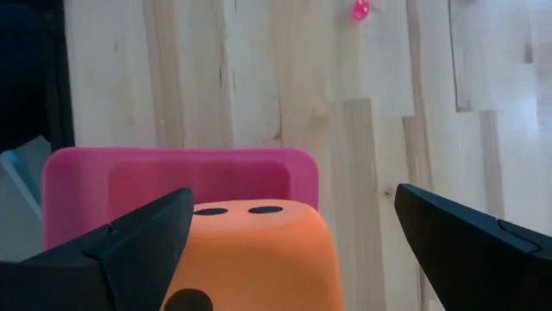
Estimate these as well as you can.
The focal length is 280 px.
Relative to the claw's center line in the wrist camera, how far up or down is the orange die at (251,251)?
1.5 cm down
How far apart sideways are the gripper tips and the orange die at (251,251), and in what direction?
1.9 cm left
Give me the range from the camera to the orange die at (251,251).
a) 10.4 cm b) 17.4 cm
a
